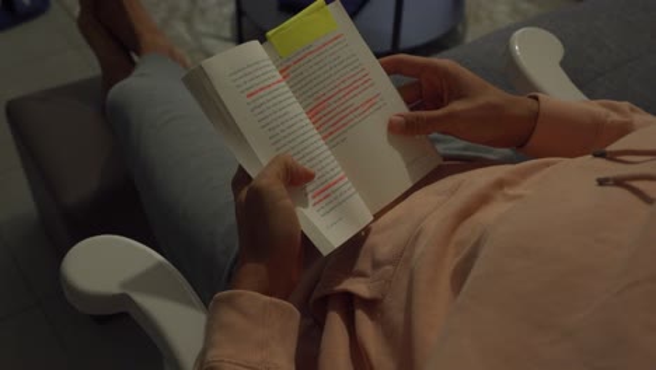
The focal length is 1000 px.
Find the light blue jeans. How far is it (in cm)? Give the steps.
Pixel: (196, 170)
Endpoints: (124, 153), (519, 159)
Size in the image = √((519 - 124)² + (159 - 153)²) = 395 px
Real size ≈ 42.4 cm
Distance from the camera = focal length × real size / size in the image = 1000 × 42.4 / 395 = 107.3 cm
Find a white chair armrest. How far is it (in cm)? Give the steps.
Pixel: (540, 65)
Endpoints: (515, 32), (566, 98)
Size in the image = √((566 - 515)² + (98 - 32)²) = 83 px
Real size ≈ 9.3 cm
Distance from the camera = focal length × real size / size in the image = 1000 × 9.3 / 83 = 112.0 cm
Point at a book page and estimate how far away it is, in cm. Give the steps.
Pixel: (292, 138)
Endpoints: (227, 51), (351, 236)
Size in the image = √((351 - 227)² + (236 - 51)²) = 223 px
Real size ≈ 19.8 cm
Distance from the camera = focal length × real size / size in the image = 1000 × 19.8 / 223 = 88.8 cm
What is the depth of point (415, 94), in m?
1.008
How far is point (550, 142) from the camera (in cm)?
100.4
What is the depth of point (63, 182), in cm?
127.1
